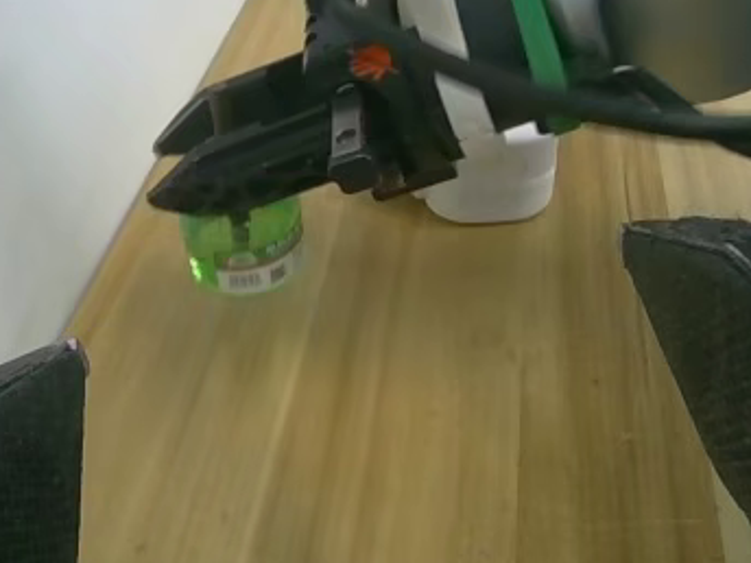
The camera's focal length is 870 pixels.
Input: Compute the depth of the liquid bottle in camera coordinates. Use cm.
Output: It's roughly 31.7 cm from the lens.
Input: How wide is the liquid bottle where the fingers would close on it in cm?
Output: Maybe 4.3 cm.
